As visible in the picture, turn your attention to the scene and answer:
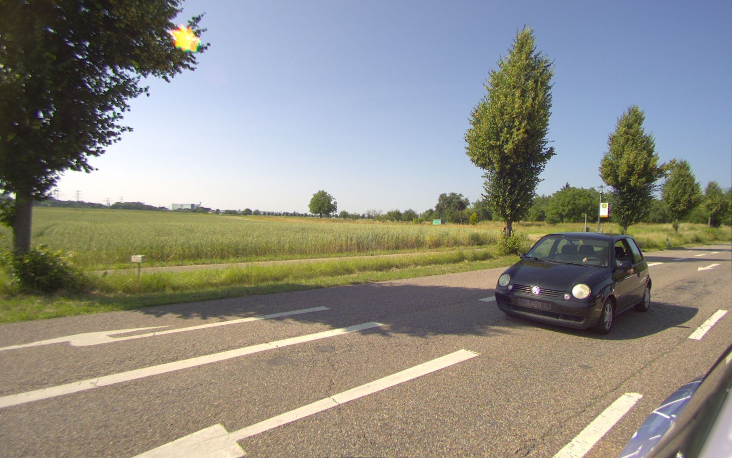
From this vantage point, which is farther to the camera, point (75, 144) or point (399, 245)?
point (399, 245)

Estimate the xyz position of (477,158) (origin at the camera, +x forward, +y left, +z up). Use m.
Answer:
(20.16, -6.20, 3.37)

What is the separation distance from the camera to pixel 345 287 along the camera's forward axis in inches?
360

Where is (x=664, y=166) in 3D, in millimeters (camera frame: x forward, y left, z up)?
(30132, -24132, 4449)

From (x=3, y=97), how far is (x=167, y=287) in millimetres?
4531

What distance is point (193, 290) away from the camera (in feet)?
30.0

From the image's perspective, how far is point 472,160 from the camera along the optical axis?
806 inches

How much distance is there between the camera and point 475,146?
19.6 m

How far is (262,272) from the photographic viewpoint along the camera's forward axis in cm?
1062

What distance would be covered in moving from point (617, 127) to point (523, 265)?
1315 inches

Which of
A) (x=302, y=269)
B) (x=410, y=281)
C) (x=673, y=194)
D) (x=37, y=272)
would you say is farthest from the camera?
(x=673, y=194)

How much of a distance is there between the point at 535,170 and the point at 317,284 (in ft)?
46.9

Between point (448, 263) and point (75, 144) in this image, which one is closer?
point (75, 144)

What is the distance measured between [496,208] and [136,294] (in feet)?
55.9

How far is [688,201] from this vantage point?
44.5m

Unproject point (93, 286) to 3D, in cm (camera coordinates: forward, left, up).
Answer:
(816, 575, -129)

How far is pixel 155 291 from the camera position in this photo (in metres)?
8.80

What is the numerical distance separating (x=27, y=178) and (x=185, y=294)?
140 inches

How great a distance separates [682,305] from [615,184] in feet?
95.9

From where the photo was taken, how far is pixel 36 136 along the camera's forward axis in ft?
22.4

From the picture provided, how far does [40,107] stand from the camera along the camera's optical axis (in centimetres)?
692

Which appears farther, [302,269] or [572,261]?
[302,269]

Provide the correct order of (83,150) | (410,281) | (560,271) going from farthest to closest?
1. (410,281)
2. (83,150)
3. (560,271)
